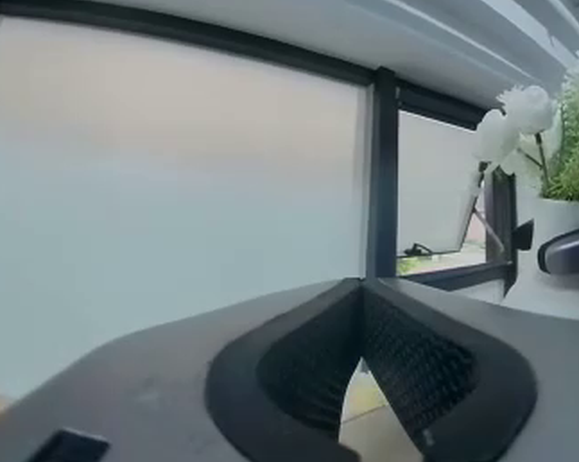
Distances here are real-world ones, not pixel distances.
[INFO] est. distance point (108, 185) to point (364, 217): 34 inches
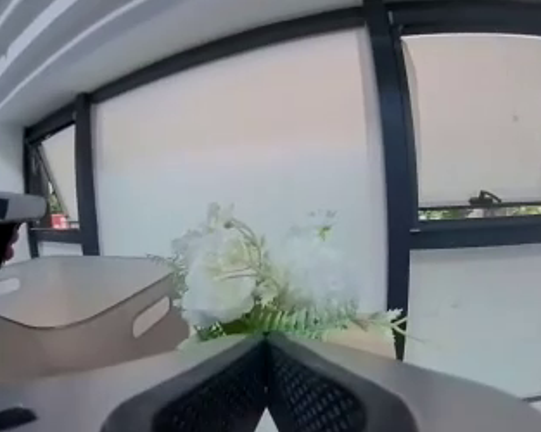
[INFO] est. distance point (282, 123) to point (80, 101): 50 inches
